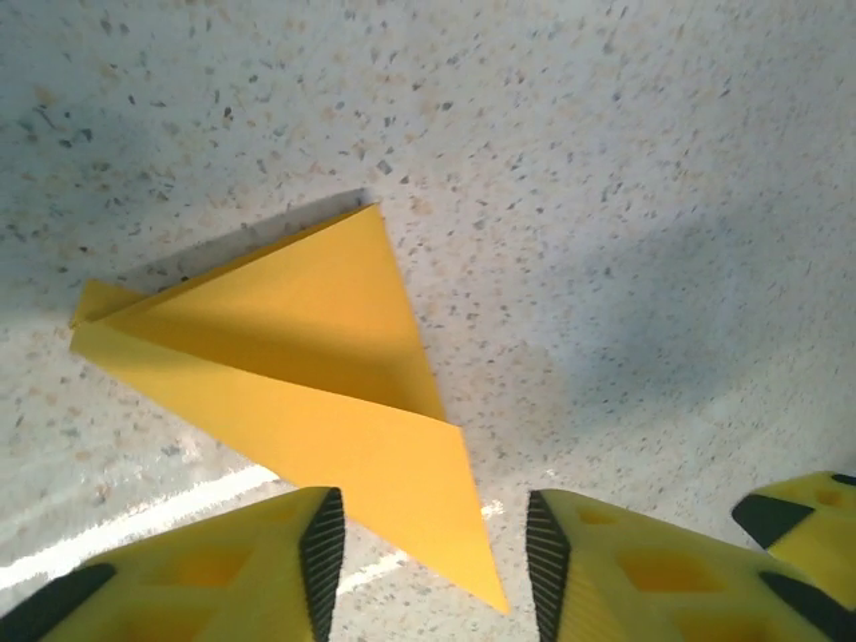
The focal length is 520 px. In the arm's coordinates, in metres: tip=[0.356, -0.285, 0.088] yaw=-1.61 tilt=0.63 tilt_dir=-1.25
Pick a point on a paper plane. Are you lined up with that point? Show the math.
Paper plane: pixel (308, 355)
Where the gripper would land if lowered vertically: (296, 384)
Offset right in the image ≈ 0.005 m
Offset up in the image ≈ 0.008 m
Image right, in the arm's axes = (cos(yaw), sin(yaw)) = (cos(-1.61), sin(-1.61)) = (-0.039, -0.999)
Image up, in the arm's axes = (-sin(yaw), cos(yaw)) = (0.999, -0.039)
Move = offset right × image right + offset up × image up = 0.005 × (-0.039, -0.999) + 0.008 × (0.999, -0.039) = (0.008, -0.005) m
Target = tip + move = (0.356, -0.285) + (0.008, -0.005) = (0.364, -0.290) m
Distance to move = √(0.008² + (-0.005)²) = 0.009 m
Lined up (within 0.02 m)? 0.009 < 0.02, so yes
